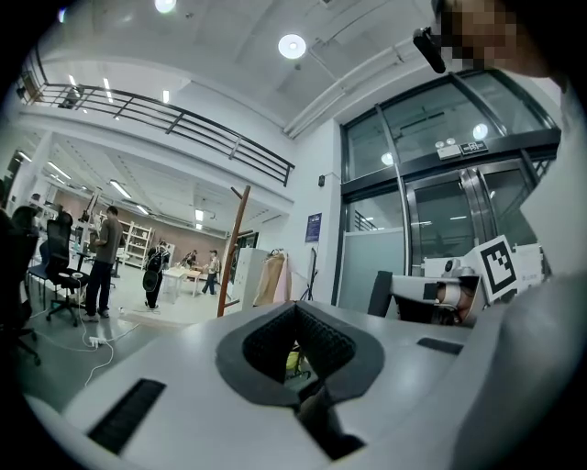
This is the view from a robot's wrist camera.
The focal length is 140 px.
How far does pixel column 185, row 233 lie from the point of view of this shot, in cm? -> ~536.8 cm
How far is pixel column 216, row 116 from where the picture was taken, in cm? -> ~220.3 cm
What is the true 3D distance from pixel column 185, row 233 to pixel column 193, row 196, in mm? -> ~3750 mm
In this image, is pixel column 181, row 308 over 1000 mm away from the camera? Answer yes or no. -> Yes
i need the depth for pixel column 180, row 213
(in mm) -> ~4392 mm
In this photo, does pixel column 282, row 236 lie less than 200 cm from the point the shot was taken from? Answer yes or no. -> No
